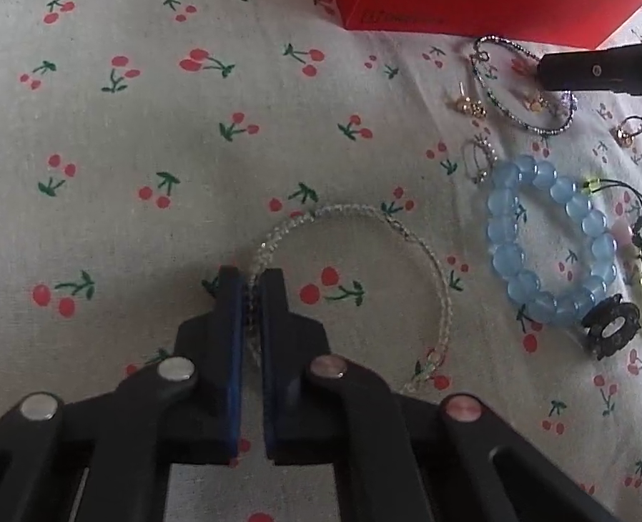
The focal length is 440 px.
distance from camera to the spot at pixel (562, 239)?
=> 6.3 in
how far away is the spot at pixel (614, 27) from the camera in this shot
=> 7.4 in
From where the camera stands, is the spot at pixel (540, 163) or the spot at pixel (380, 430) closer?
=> the spot at pixel (380, 430)
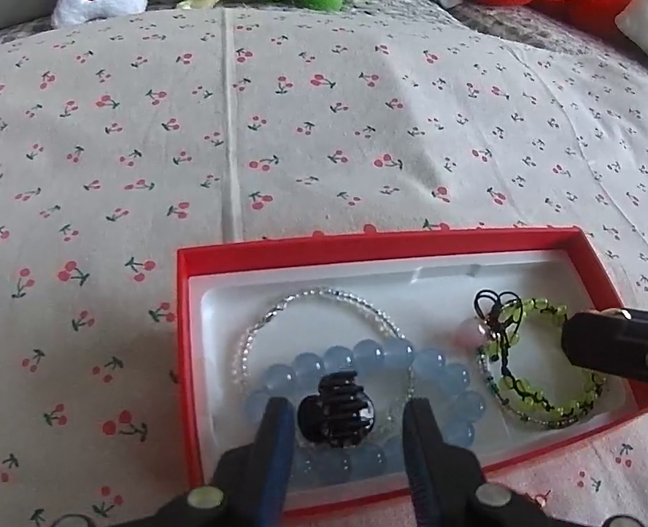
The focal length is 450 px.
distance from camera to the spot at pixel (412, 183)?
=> 10.9 in
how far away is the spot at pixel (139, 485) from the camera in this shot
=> 5.7 in
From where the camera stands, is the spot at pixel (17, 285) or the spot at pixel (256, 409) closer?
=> the spot at pixel (256, 409)
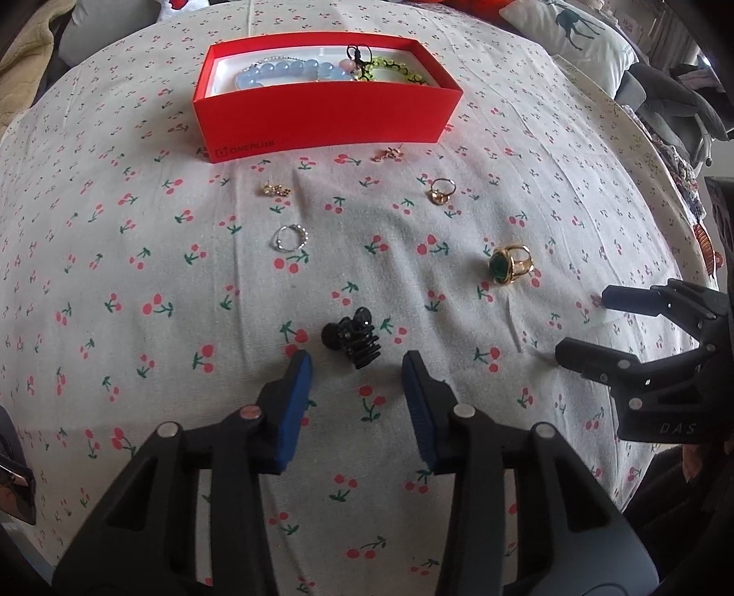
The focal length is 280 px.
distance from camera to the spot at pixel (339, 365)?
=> 4.9 in
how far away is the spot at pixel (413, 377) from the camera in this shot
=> 3.9 in
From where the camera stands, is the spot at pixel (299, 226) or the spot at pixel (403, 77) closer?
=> the spot at pixel (299, 226)
